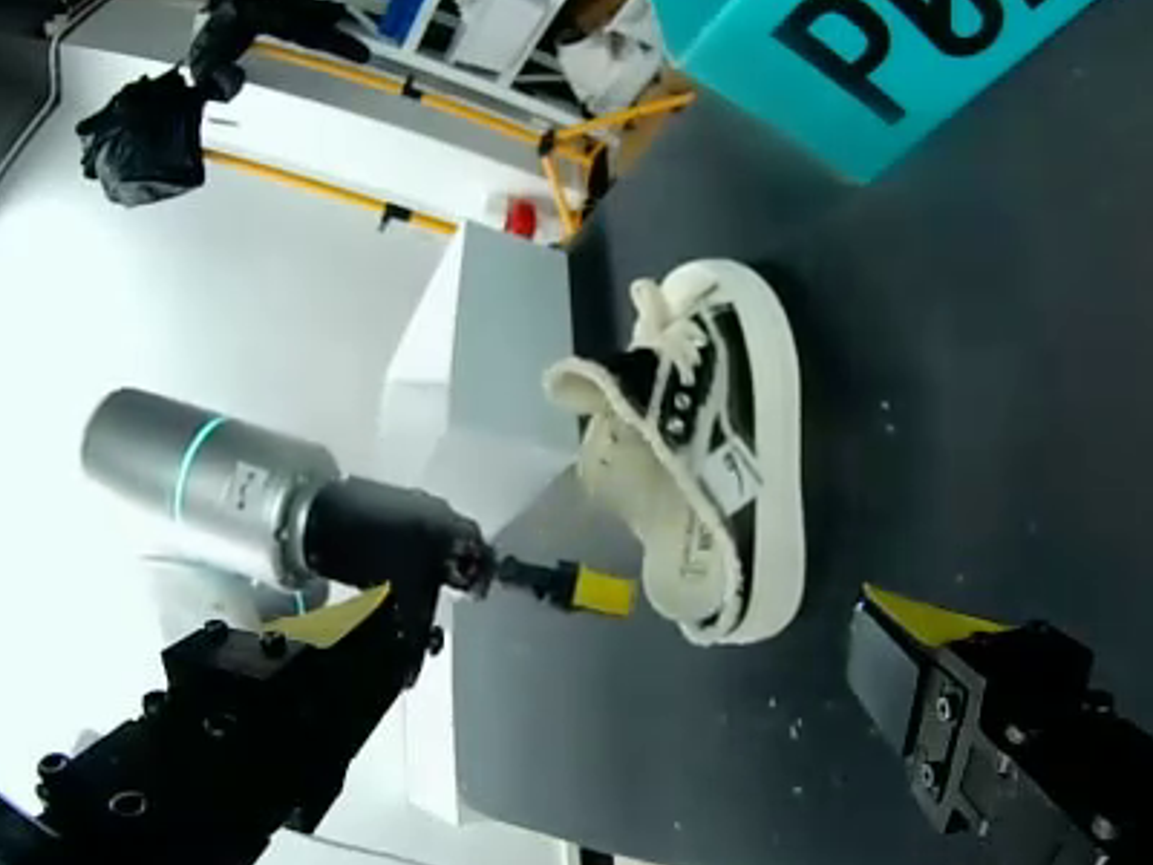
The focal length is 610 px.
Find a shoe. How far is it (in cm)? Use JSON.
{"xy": [690, 451], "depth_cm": 33.9}
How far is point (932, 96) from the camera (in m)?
0.29
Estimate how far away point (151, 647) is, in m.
1.13
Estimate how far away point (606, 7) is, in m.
2.12
